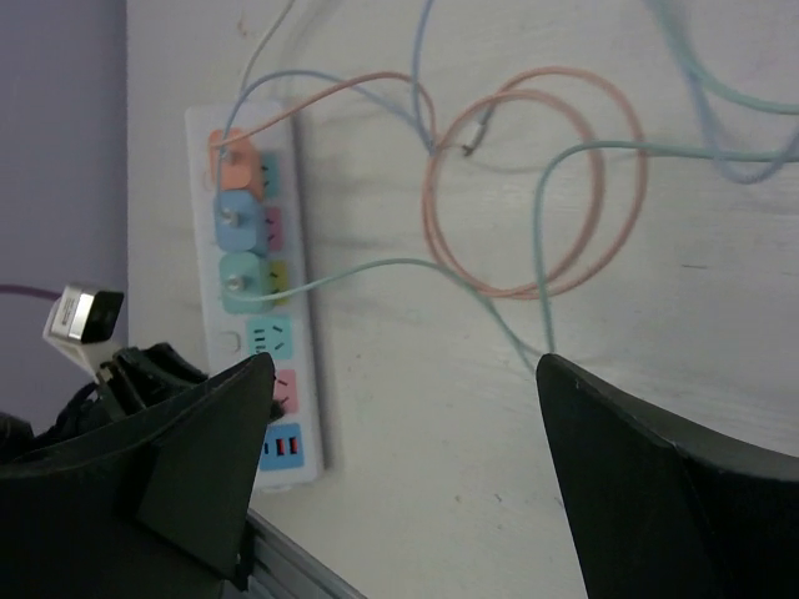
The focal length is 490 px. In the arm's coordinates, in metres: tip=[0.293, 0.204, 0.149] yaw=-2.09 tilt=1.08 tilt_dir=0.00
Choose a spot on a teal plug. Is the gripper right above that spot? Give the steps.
Teal plug: pixel (240, 282)
Going straight down, the gripper lands at: (591, 341)
Offset right in the image ~ -0.217 m
Offset up in the image ~ 0.034 m
Image right, in the arm's axes = (cos(yaw), sin(yaw)) = (cos(-2.09), sin(-2.09)) = (-0.496, -0.868)
Image up, in the arm's axes = (-sin(yaw), cos(yaw)) = (0.868, -0.496)
Move = offset right * image right + offset up * image up = -0.217 * (-0.496, -0.868) + 0.034 * (0.868, -0.496) = (0.137, 0.171) m
Goal = tip + move = (0.293, 0.204) + (0.137, 0.171) = (0.430, 0.375) m
Distance to move = sqrt(0.137**2 + 0.171**2) = 0.219 m
Lined up (within 0.02 m)? 0.219 >= 0.02, so no
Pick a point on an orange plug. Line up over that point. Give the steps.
Orange plug: pixel (234, 155)
Going straight down, the gripper lands at: (591, 341)
Offset right in the image ~ -0.218 m
Offset up in the image ~ 0.122 m
Image right, in the arm's axes = (cos(yaw), sin(yaw)) = (cos(-2.09), sin(-2.09)) = (-0.496, -0.868)
Image up, in the arm's axes = (-sin(yaw), cos(yaw)) = (0.868, -0.496)
Move = offset right * image right + offset up * image up = -0.218 * (-0.496, -0.868) + 0.122 * (0.868, -0.496) = (0.214, 0.129) m
Goal = tip + move = (0.293, 0.204) + (0.214, 0.129) = (0.507, 0.333) m
Distance to move = sqrt(0.214**2 + 0.129**2) = 0.250 m
Lined up to begin with (within 0.02 m)? 0.250 >= 0.02, so no
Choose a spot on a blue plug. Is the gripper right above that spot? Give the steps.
Blue plug: pixel (235, 224)
Going straight down, the gripper lands at: (591, 341)
Offset right in the image ~ -0.216 m
Offset up in the image ~ 0.074 m
Image right, in the arm's axes = (cos(yaw), sin(yaw)) = (cos(-2.09), sin(-2.09)) = (-0.496, -0.868)
Image up, in the arm's axes = (-sin(yaw), cos(yaw)) = (0.868, -0.496)
Move = offset right * image right + offset up * image up = -0.216 * (-0.496, -0.868) + 0.074 * (0.868, -0.496) = (0.171, 0.151) m
Goal = tip + move = (0.293, 0.204) + (0.171, 0.151) = (0.464, 0.355) m
Distance to move = sqrt(0.171**2 + 0.151**2) = 0.228 m
Lined up (within 0.02 m)? 0.228 >= 0.02, so no
